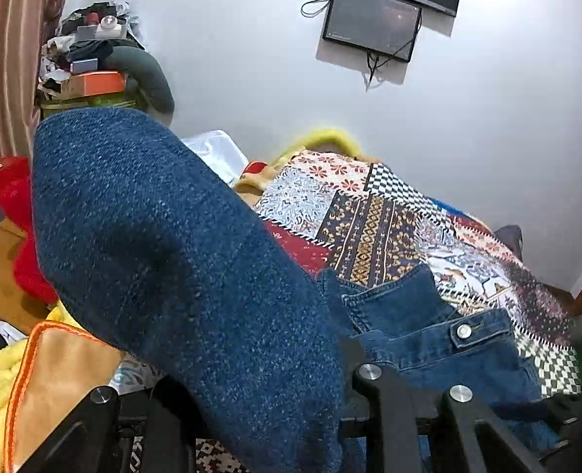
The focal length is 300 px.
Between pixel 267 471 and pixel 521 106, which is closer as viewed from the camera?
pixel 267 471

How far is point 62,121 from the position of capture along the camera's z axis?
0.051 m

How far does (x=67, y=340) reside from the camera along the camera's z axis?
200 millimetres

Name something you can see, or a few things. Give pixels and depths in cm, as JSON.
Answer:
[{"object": "jacket", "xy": [182, 266], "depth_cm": 5.7}, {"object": "metal button", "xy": [463, 331], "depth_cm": 28.9}, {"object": "tan cushion", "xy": [60, 389], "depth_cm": 16.4}, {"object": "patchwork bedspread", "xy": [403, 217], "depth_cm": 59.5}]

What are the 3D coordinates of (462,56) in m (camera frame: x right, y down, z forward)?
(0.826, -0.855, 1.077)

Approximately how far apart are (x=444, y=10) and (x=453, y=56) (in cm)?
23.9

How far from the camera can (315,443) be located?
0.065m

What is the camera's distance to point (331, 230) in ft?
1.775

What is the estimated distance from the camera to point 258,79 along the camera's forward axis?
132.0cm

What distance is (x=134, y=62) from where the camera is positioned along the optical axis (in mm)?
1089

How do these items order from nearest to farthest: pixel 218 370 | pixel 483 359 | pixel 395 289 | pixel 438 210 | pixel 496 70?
pixel 218 370 → pixel 483 359 → pixel 395 289 → pixel 438 210 → pixel 496 70

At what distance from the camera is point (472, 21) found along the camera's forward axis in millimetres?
968

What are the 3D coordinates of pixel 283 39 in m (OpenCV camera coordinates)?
(-0.029, -0.926, 1.202)

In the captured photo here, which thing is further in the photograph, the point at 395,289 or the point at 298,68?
the point at 298,68

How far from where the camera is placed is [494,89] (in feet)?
3.652

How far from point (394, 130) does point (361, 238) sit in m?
1.029

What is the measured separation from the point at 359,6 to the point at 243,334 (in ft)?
4.675

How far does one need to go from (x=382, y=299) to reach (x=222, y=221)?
32.5 cm
